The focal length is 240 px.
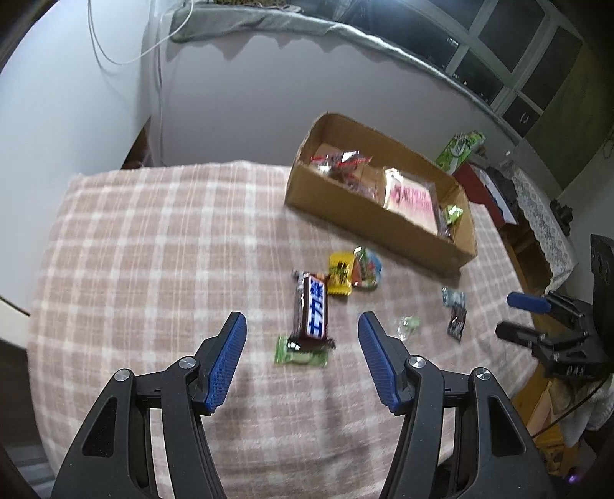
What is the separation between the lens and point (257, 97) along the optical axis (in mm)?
560

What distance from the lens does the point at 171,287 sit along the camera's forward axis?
7.66 inches

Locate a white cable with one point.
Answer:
(155, 47)

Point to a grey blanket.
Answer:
(268,27)

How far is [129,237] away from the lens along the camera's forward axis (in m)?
0.20

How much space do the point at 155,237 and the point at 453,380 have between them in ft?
0.87

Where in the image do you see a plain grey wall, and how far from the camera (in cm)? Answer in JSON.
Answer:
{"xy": [238, 96], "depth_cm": 54.2}

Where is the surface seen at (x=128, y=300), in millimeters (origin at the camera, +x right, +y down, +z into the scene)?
(-163, 42, 174)

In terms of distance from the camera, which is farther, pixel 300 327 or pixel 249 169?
pixel 249 169

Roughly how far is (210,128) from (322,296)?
66.2cm

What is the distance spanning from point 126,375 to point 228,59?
679 mm

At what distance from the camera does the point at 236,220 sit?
248 mm

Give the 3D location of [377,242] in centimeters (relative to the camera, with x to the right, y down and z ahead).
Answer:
(9.2, -1.6, 28.2)

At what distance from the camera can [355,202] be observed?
237mm

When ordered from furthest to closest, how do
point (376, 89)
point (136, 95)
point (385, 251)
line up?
point (376, 89), point (136, 95), point (385, 251)

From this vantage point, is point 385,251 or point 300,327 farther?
point 385,251

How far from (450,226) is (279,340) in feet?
1.02

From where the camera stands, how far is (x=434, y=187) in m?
0.31

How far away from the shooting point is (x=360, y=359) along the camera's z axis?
20.9 cm

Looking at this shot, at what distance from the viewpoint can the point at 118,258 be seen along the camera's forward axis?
189 mm
